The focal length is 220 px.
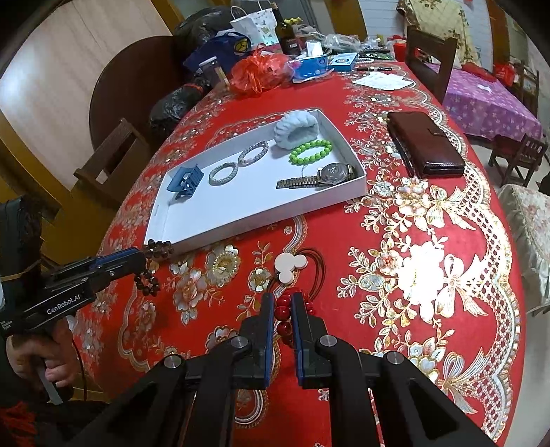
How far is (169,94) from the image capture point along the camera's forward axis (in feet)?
2.79

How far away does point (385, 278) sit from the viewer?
0.19 meters

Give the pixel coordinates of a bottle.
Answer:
[287, 33]

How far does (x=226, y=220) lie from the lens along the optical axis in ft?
1.02

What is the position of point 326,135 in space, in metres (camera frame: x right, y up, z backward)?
(0.089, 0.154, -0.350)

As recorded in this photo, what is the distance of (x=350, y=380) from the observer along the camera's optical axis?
48mm

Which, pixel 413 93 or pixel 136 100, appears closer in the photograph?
pixel 413 93

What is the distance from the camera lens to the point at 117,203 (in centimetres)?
79.3

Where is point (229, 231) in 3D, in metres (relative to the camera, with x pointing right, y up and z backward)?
(-0.058, -0.010, -0.274)

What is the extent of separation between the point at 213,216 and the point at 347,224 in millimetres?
196

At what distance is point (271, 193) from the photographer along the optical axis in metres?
0.31

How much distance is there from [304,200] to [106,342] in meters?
0.42

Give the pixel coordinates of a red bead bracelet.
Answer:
(282, 311)

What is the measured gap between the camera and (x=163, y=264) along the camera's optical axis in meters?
0.31

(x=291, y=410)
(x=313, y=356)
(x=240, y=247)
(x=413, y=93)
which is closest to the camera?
(x=313, y=356)

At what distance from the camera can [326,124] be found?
34.0 centimetres

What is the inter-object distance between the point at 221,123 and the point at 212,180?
0.937 feet

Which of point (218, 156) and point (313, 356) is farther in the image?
point (218, 156)
